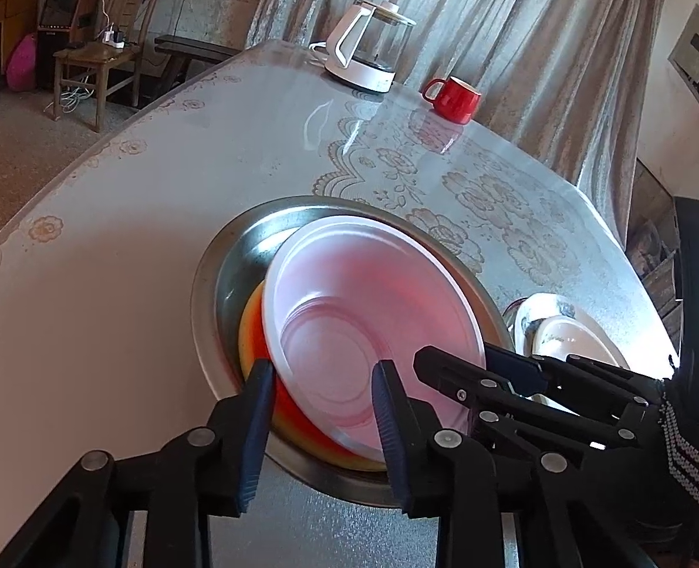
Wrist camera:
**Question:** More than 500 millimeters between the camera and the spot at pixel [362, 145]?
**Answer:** no

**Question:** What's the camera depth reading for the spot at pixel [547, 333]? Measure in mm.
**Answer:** 265 millimeters

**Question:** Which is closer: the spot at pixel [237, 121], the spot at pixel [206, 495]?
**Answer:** the spot at pixel [206, 495]

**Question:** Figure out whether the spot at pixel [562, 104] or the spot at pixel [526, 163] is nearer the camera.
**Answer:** the spot at pixel [526, 163]

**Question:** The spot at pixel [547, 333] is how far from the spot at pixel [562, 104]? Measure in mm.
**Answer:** 1807 millimeters

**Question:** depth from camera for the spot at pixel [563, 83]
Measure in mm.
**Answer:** 1416 millimeters

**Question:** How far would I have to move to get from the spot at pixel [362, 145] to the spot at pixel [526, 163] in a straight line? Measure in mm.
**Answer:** 538 millimeters

